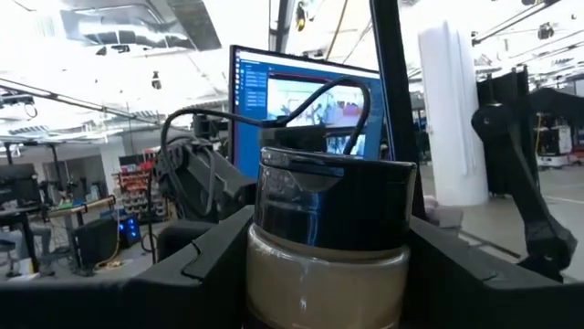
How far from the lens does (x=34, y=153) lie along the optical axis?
438.1 cm

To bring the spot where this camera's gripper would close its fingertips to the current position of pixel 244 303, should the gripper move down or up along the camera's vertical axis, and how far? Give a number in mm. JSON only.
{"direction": "down", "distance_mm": 21}

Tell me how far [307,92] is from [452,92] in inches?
138.03

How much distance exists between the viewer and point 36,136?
4.531 metres

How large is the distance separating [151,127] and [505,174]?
5.397 metres

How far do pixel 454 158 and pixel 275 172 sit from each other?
4325 mm

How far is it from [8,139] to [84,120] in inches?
37.59

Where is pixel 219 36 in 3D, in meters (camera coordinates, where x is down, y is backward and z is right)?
(-1.702, -3.822, -0.974)

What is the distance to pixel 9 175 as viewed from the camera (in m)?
3.363

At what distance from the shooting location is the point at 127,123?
4996mm

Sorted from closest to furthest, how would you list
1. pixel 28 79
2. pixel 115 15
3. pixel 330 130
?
pixel 330 130
pixel 115 15
pixel 28 79

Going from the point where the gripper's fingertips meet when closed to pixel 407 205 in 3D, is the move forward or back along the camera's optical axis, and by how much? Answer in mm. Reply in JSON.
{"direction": "back", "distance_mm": 31}

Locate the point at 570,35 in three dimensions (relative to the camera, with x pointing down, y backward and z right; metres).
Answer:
(-2.035, -4.524, 4.258)

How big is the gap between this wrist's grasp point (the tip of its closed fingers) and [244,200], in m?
0.212

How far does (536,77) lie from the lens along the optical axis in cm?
478.4

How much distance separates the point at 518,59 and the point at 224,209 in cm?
610.5

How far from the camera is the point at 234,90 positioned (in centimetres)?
71.2

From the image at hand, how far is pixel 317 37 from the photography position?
166.84 inches

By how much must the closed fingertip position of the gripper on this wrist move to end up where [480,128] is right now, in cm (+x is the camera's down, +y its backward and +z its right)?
(-9.7, -48.1, 36.4)

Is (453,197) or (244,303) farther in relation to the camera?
(453,197)

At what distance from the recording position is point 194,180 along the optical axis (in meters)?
0.501

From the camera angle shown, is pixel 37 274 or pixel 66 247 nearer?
pixel 37 274

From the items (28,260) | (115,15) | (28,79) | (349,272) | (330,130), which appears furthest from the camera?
(28,79)

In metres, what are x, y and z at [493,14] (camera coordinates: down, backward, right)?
(-2.329, -4.450, 3.025)

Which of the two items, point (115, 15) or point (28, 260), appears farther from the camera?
point (28, 260)

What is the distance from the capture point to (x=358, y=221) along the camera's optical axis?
7.2cm

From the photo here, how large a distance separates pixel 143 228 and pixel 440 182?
15.362 feet
